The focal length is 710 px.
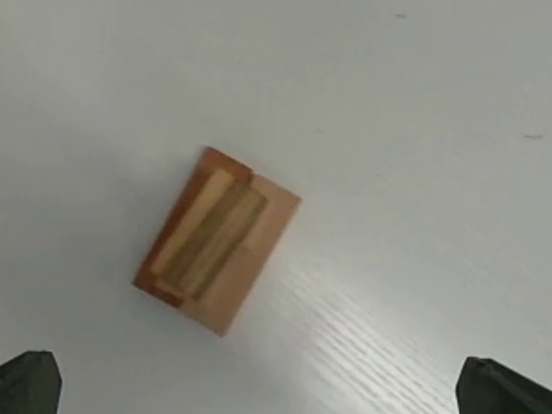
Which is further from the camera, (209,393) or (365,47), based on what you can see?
(365,47)

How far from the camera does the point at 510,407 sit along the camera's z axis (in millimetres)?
116

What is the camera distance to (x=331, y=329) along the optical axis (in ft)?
1.316

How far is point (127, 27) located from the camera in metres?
0.420

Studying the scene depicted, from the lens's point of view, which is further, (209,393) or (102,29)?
(102,29)

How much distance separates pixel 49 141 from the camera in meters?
0.410

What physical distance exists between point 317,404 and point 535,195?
0.176 meters

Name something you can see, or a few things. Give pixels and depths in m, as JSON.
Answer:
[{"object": "reddish-brown bar", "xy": [217, 241], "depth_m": 0.335}]

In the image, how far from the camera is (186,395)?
393 mm

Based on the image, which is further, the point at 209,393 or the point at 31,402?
the point at 209,393

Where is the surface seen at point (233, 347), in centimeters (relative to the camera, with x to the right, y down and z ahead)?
(-2.5, 8.1, 39.8)

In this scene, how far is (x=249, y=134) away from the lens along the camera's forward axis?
1.359ft

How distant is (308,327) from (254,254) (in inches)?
2.08

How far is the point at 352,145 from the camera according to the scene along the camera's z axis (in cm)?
41.6

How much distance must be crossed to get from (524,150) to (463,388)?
0.302m

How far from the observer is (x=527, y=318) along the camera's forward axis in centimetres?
40.6

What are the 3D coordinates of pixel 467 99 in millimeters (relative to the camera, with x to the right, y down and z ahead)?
(112, -63, 422)

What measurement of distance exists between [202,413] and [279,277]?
3.51 inches
